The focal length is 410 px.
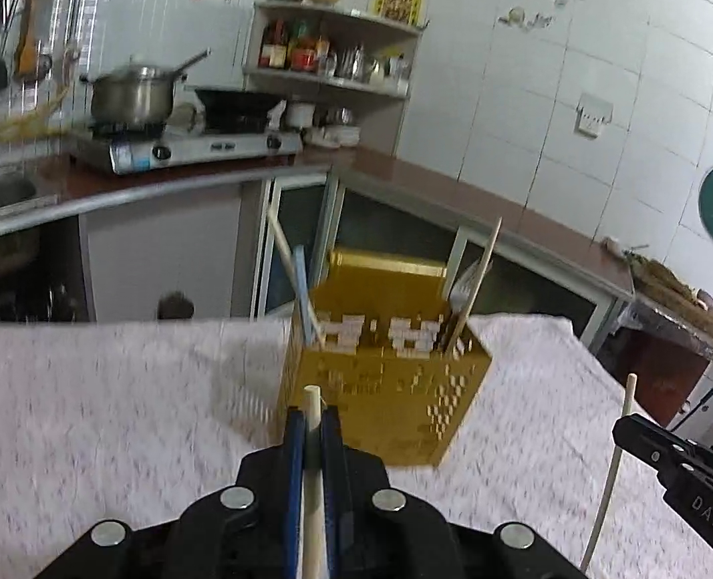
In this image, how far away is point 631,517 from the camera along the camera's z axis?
1.077 ft

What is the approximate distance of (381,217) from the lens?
4.721 feet

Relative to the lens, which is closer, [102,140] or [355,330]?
[355,330]

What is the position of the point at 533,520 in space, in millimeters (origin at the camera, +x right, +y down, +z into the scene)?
(173, 210, 318)

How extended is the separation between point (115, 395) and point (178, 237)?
84.9 cm

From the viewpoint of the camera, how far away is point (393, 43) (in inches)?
66.31

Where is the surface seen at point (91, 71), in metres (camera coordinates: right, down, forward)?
(-0.853, -0.758, 1.033)

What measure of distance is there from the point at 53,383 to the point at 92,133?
0.920 metres

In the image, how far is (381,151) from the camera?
6.380ft

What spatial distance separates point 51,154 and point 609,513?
160.7cm

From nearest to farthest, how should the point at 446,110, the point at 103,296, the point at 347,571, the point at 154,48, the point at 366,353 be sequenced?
the point at 347,571 → the point at 366,353 → the point at 103,296 → the point at 154,48 → the point at 446,110

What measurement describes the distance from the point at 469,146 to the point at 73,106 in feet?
5.156

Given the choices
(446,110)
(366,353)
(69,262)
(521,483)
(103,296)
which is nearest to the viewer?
(366,353)

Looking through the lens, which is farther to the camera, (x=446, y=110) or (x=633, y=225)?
(x=446, y=110)

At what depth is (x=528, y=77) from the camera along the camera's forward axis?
1.459 meters

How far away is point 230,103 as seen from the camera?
1.212 m

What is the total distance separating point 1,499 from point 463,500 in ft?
1.293

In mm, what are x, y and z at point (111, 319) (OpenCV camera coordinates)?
(-657, 73, 971)

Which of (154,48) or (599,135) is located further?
(599,135)

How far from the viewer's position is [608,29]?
3.898 feet

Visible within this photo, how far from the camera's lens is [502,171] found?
166.2 centimetres

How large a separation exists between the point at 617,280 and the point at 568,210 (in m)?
0.567

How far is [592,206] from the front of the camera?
1.483 metres
